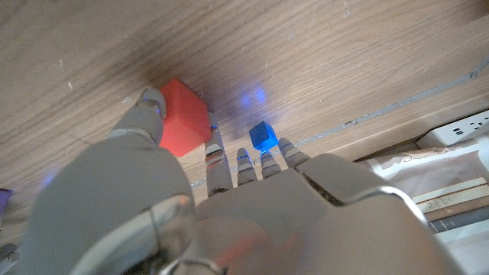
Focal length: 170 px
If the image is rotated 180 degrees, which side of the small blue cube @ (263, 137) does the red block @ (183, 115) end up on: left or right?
right
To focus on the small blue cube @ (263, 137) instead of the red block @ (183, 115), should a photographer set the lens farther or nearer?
farther
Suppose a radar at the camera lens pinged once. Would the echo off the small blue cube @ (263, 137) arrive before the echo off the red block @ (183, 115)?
no
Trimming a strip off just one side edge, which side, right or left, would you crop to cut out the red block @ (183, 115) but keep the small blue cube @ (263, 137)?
left
